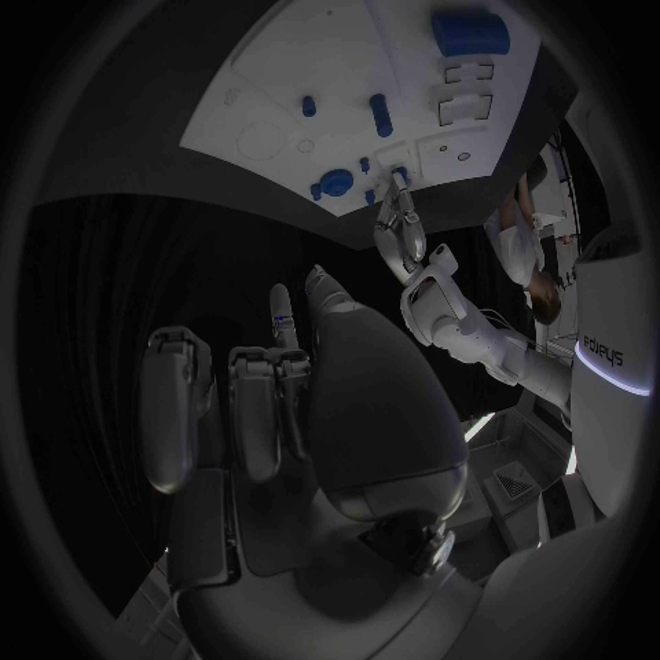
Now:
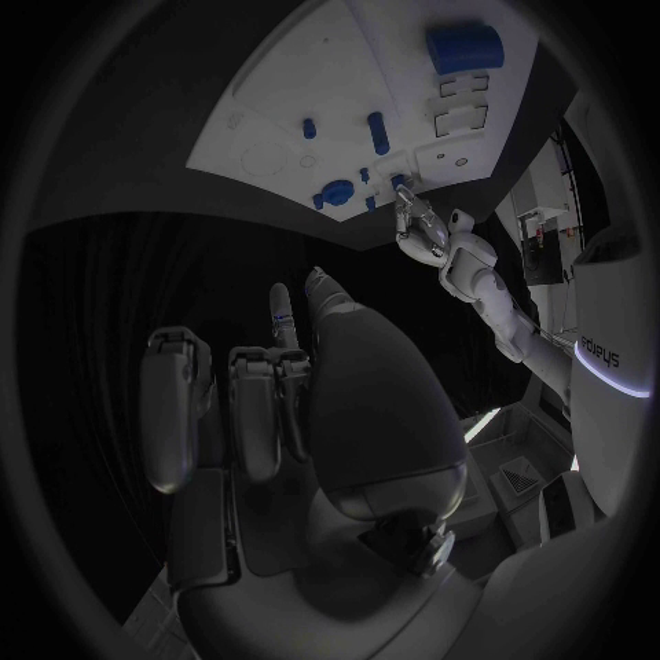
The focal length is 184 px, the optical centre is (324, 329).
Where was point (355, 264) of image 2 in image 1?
[352, 264]
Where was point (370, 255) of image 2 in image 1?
[367, 255]
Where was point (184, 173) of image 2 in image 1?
[178, 153]
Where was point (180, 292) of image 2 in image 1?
[173, 284]
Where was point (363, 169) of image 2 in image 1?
[364, 159]
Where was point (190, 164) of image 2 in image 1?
[184, 142]
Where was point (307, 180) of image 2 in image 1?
[304, 167]
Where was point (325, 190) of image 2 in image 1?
[323, 179]
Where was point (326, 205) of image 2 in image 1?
[324, 196]
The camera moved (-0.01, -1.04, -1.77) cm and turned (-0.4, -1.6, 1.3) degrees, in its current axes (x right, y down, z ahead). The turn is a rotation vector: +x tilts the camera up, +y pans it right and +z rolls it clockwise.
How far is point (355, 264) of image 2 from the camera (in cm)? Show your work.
Match in image 1: (352, 264)
Lens distortion: too large to triangulate
Estimated depth ≈ 106.7 cm
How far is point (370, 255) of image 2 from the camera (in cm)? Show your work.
Match in image 1: (367, 255)
Lens distortion: too large to triangulate
Estimated depth ≈ 104.3 cm
